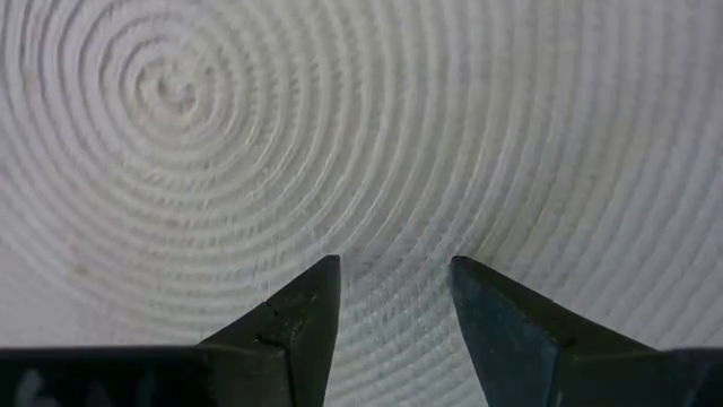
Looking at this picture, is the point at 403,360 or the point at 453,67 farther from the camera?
the point at 403,360

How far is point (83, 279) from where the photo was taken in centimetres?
11.9

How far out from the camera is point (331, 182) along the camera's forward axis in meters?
0.104

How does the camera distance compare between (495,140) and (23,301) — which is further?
(23,301)

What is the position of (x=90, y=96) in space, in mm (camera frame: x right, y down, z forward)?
(-79, -32, 104)

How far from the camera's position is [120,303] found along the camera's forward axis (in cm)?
12.0

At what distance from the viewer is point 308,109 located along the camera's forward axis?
100 mm

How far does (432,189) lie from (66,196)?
0.367ft

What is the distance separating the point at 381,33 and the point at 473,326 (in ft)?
0.254

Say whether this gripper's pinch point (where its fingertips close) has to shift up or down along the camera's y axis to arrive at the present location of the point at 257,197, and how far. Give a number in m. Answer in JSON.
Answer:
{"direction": "up", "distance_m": 0.022}

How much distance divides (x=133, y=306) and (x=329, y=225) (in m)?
0.073

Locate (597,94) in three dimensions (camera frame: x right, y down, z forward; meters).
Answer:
(0.059, -0.029, 0.093)

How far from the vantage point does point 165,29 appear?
0.322 feet

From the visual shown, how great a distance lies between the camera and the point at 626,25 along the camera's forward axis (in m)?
0.089

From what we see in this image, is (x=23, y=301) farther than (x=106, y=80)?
Yes

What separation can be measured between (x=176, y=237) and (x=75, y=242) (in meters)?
0.035

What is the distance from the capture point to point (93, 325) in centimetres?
12.3

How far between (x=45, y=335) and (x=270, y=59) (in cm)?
12.3

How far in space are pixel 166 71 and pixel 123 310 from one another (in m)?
0.079

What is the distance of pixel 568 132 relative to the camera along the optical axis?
95mm

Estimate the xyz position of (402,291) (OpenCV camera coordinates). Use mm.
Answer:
(11, 25, 110)

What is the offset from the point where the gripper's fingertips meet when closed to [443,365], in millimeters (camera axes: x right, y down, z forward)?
(14, 31, 4)

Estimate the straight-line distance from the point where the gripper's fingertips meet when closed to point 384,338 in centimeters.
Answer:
2.3

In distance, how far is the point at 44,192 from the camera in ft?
0.370

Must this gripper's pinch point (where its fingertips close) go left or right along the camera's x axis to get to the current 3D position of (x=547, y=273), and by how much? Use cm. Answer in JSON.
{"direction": "right", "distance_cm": 4.2}
